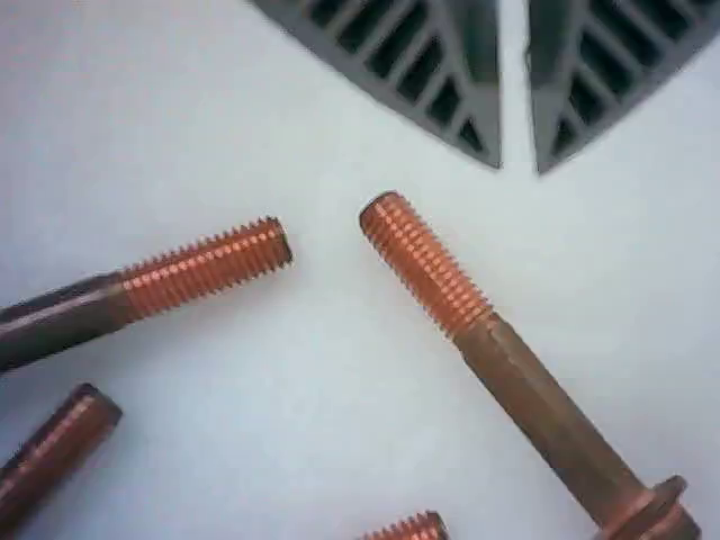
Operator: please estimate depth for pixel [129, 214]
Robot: 0.184 metres.
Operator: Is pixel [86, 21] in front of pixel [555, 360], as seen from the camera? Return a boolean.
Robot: True
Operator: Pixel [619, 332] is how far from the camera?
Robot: 0.193 metres.
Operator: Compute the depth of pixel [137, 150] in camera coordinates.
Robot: 0.179 metres.
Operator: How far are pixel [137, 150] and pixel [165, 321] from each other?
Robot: 0.062 metres.
